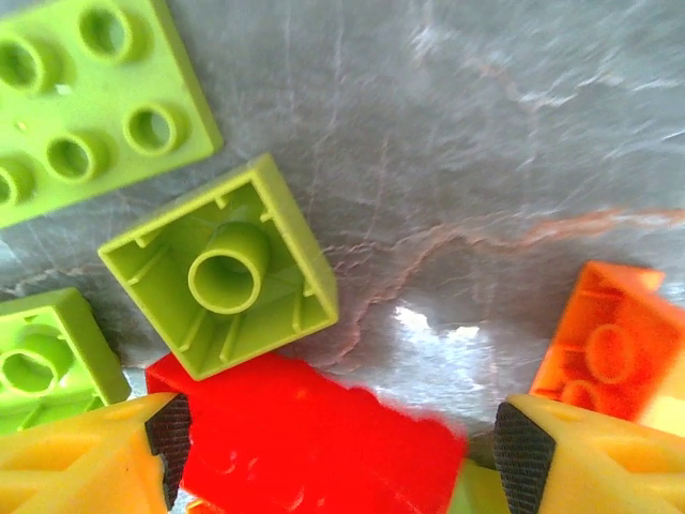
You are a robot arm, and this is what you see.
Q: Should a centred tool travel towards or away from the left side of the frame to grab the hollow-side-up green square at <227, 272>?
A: towards
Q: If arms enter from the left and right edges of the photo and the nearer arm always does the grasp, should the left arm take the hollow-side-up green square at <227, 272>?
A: yes
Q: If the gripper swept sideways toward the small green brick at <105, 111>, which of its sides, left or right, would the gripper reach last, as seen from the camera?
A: left
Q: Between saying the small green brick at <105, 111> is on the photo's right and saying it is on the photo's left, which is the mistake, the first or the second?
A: the first
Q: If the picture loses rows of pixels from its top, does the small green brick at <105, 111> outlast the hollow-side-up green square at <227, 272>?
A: no
